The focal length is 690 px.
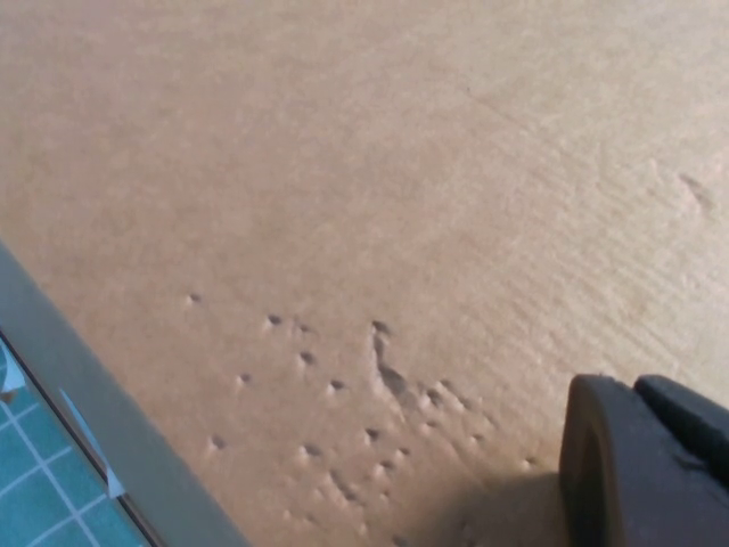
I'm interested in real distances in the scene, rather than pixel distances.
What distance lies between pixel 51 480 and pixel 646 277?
0.328 meters

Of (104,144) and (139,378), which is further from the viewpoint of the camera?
(104,144)

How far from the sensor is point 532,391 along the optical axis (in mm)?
122

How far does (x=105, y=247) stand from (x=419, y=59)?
0.096 meters

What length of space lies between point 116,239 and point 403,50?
0.305 ft

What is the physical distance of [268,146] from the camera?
15.7cm

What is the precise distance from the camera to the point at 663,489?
81 mm

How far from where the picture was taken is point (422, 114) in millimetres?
168

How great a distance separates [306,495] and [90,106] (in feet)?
0.350

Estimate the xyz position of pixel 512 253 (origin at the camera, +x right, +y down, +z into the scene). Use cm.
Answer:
(3.2, -0.6, 14.2)

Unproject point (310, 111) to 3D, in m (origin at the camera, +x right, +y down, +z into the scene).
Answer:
(-0.011, -0.041, 0.166)

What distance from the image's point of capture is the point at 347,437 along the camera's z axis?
114 millimetres

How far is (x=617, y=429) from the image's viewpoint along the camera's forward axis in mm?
95

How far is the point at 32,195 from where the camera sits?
0.144 metres

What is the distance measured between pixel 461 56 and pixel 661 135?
2.14 inches

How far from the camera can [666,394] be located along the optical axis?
106 mm

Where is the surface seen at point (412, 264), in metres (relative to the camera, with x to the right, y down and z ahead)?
(0.011, -0.004, 0.138)

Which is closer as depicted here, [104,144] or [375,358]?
[375,358]

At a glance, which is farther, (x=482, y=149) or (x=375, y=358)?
(x=482, y=149)

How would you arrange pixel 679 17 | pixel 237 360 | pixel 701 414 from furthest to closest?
pixel 679 17 > pixel 237 360 > pixel 701 414

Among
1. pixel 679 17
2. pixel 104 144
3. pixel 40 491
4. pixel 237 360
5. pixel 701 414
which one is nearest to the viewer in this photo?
pixel 701 414

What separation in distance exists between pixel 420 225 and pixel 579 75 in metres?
0.072

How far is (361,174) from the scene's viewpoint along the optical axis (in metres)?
0.153
